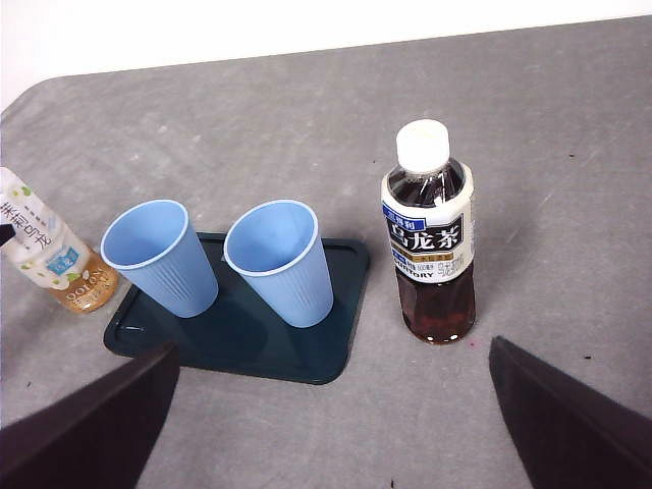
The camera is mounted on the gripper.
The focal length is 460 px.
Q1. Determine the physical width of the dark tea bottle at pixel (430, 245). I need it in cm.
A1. The dark tea bottle at pixel (430, 245): about 6 cm.

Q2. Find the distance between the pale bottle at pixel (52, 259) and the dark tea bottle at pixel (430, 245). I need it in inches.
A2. Around 14 in.

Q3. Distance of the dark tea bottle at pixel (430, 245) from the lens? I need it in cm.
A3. Somewhere near 30 cm.

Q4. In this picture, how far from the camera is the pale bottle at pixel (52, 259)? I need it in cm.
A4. 45 cm or so.

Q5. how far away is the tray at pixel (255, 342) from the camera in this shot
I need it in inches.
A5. 17 in, roughly.

